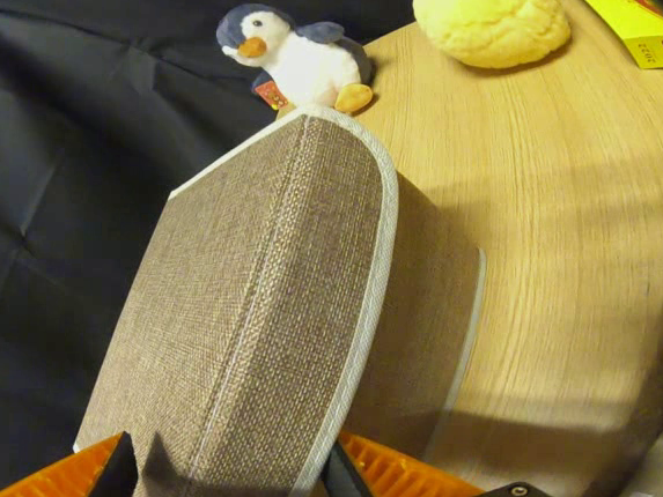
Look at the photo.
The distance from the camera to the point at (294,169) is 13.9 centimetres.
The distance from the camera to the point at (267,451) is 10.6 centimetres.
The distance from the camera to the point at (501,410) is 19.6 centimetres.
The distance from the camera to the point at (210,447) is 9.8 centimetres.
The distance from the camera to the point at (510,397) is 19.8 centimetres.
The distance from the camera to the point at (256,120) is 89.7 centimetres.
